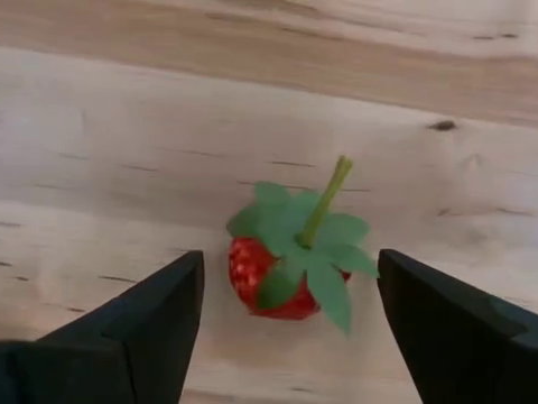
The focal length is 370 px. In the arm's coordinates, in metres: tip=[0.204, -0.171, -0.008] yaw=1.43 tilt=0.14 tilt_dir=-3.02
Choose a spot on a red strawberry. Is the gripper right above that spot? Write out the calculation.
Red strawberry: pixel (252, 259)
Spot straight below the gripper: (297, 264)
Error right in the image ≈ -0.013 m
Error up in the image ≈ 0.005 m
Image right, in the arm's axes = (cos(yaw), sin(yaw)) = (cos(1.43), sin(1.43)) = (0.140, 0.990)
Image up, in the arm's axes = (-sin(yaw), cos(yaw)) = (-0.990, 0.140)
Move = error right × image right + error up × image up = -0.013 × (0.140, 0.990) + 0.005 × (-0.990, 0.140) = (-0.007, -0.012) m
Goal = tip + move = (0.204, -0.171) + (-0.007, -0.012) = (0.197, -0.183) m
Distance to move = √((-0.007)² + (-0.012)²) = 0.014 m
Lined up (within 0.02 m)? 0.014 < 0.02, so yes
